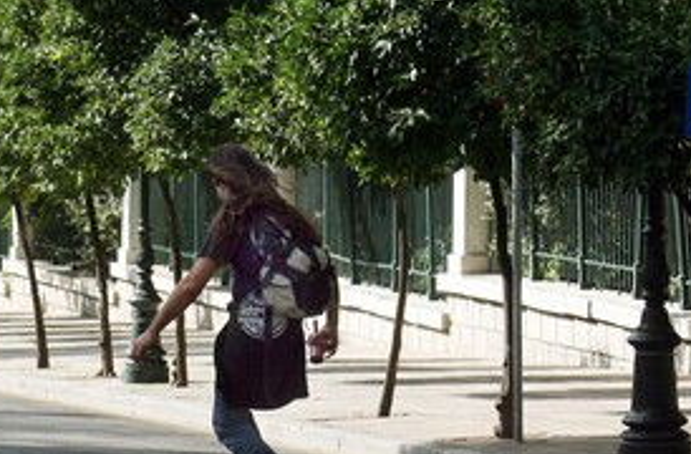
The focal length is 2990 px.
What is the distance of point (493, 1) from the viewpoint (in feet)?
64.9

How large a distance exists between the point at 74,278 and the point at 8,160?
20.1 m

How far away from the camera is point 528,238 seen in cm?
3527

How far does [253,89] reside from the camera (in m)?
25.6

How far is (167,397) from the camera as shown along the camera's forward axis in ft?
93.2

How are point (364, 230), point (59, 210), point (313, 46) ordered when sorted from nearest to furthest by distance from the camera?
point (313, 46) → point (364, 230) → point (59, 210)

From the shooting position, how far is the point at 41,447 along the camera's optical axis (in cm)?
2197

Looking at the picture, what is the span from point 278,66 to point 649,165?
20.3 ft

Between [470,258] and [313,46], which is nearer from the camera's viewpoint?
[313,46]

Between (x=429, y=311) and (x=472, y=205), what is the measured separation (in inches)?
56.5

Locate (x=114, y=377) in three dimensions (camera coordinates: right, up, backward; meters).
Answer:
(-2.53, -1.64, -32.63)

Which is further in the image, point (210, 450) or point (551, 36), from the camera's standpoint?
point (210, 450)

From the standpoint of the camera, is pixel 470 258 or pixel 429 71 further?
pixel 470 258

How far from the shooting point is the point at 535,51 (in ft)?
63.2

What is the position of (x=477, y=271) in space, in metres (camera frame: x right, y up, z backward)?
(1.61, -0.54, -36.40)

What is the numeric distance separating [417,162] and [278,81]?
4.69 feet

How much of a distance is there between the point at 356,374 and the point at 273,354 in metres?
17.5

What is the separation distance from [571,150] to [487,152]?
3238 millimetres

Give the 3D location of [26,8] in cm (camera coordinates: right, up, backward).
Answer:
(-341, 233, -3192)

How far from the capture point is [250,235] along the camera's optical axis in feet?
45.4

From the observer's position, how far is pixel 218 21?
97.7ft

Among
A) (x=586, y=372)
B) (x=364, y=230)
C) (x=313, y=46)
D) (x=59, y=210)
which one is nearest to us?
(x=313, y=46)

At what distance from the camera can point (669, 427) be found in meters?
19.2
